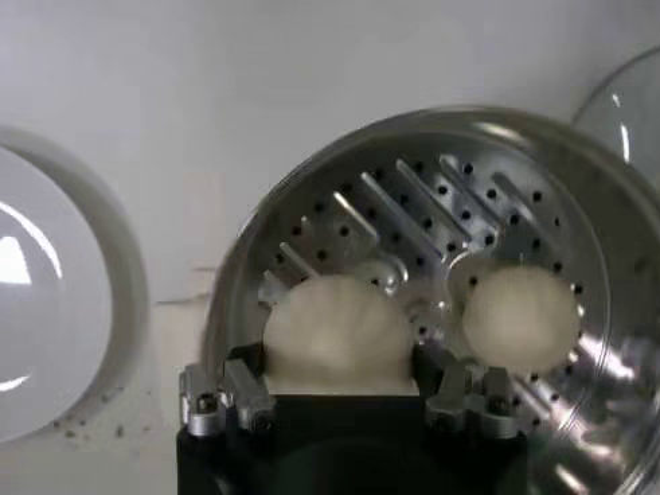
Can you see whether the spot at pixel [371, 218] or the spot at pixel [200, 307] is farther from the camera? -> the spot at pixel [371, 218]
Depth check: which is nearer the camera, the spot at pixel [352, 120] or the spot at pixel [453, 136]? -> the spot at pixel [453, 136]
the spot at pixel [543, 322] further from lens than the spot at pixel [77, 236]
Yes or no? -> no
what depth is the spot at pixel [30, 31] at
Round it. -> about 41cm
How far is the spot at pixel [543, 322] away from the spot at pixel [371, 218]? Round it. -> about 13cm
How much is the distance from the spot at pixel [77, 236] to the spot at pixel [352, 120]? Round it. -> about 30cm
